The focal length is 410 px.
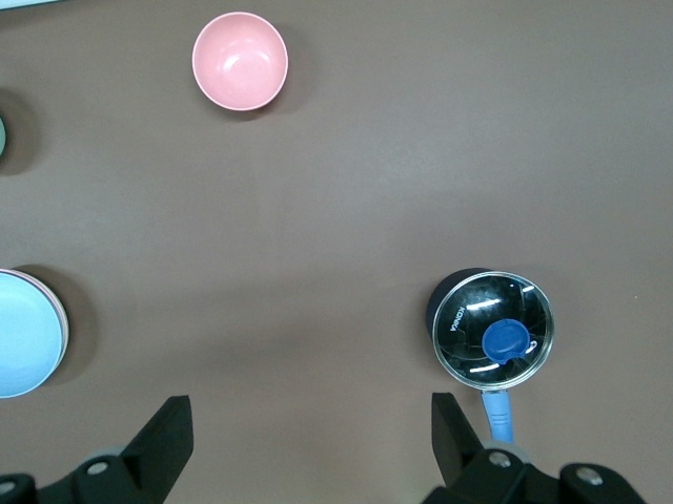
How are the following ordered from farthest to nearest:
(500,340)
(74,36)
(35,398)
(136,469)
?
(35,398) → (74,36) → (500,340) → (136,469)

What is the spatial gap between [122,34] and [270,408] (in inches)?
25.27

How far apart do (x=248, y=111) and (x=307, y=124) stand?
3.70 inches

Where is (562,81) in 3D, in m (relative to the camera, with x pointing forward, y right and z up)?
(0.616, 0.340, 0.264)

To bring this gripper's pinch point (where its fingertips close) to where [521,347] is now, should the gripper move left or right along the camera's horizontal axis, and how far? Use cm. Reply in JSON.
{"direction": "right", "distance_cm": 24.8}

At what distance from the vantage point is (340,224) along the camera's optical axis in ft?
2.128

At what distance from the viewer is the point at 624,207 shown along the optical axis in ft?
2.069

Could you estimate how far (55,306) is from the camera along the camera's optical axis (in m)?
0.632

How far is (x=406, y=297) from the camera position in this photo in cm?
65.9

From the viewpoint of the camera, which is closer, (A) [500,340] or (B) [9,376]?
(A) [500,340]

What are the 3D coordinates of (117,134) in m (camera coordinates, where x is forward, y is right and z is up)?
(0.640, -0.352, 0.188)

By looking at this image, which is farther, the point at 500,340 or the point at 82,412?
the point at 82,412

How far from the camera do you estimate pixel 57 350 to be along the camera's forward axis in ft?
2.088

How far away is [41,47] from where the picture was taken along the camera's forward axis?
2.061ft

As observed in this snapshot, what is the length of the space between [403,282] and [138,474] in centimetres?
56.7

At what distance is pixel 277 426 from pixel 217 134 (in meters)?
0.488

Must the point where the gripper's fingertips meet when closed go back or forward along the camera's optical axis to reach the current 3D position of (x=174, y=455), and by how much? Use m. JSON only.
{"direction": "back", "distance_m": 0.030}

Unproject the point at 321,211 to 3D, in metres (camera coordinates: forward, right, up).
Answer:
(0.648, -0.028, 0.067)

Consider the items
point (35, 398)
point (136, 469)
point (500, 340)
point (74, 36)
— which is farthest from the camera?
point (35, 398)

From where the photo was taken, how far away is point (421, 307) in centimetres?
65.9

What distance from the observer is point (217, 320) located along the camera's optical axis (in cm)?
66.6

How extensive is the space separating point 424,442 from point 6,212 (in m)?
0.780

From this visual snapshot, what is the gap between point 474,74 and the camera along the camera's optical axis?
2.029 feet

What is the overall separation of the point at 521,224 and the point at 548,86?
8.39 inches

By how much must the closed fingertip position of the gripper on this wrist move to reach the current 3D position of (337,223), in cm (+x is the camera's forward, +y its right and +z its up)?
(48.5, 0.7, 10.8)

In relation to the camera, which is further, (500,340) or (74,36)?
(74,36)

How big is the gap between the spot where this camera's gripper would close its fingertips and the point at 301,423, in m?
0.565
